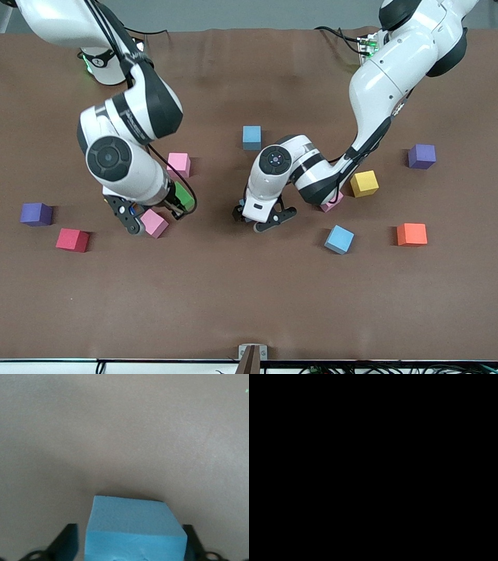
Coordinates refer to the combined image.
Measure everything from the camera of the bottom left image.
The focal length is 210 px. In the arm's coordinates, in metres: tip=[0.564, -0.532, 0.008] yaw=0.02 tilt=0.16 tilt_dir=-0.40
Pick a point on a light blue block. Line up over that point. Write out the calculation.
Light blue block: at (133, 544)
Spot straight below the gripper: (129, 538)
Error right in the picture: about -0.001 m
Error up in the picture: about 0.023 m (measured parallel to the ground, though from here the point appears below the landing spot)
Picture right, in the arm's axes = (cos(yaw), sin(yaw)) = (cos(0.02), sin(0.02)) = (1.000, 0.020)
Picture up, in the arm's axes = (-sin(yaw), cos(yaw)) = (-0.020, 1.000)
Move = error right * picture right + error up * picture up = -0.001 * (1.000, 0.020) + 0.023 * (-0.020, 1.000) = (-0.001, 0.023) m
Target = tip + move = (0.564, -0.532) + (-0.001, 0.023) = (0.563, -0.509) m
Distance to move = sqrt((-0.001)^2 + 0.023^2) = 0.023 m
Lined up before the move (within 0.02 m)? 0.023 >= 0.02, so no
